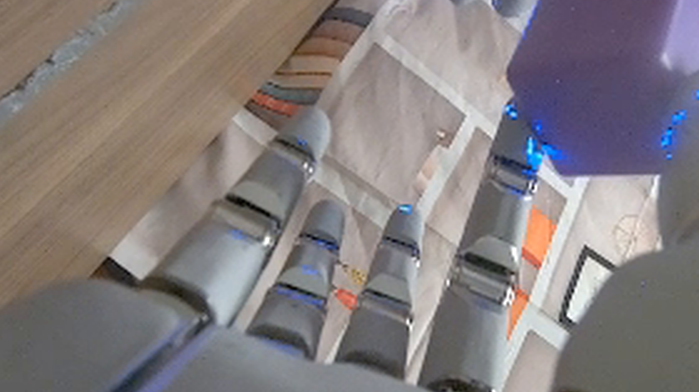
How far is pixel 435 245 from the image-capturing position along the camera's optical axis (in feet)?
1.947

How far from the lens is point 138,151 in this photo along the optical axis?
18.07 inches

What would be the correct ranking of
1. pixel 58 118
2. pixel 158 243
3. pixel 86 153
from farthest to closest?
pixel 158 243
pixel 86 153
pixel 58 118

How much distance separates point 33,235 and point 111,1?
0.528ft

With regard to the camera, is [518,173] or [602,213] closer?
[518,173]

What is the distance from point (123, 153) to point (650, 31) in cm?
39.4

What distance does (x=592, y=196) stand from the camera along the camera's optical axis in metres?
0.665

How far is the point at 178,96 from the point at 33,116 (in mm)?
151

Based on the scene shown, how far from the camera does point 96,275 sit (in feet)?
1.733

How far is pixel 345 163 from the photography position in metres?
0.608

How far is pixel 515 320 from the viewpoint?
58.2 centimetres

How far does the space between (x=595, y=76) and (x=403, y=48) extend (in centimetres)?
55.5

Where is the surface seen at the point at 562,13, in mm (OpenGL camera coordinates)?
(55, 43, -138)

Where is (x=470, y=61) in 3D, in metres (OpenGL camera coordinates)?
(0.155, 0.154, -0.688)

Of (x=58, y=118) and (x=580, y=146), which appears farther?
(x=58, y=118)

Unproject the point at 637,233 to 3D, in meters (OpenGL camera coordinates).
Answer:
(0.371, -0.044, -0.664)

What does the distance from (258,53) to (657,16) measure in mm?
476

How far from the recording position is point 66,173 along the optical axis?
0.386 metres

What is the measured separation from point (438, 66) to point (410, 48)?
3.8cm

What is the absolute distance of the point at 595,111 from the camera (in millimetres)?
133

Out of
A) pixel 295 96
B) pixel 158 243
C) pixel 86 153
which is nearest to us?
pixel 86 153

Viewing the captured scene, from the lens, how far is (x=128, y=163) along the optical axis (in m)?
0.458
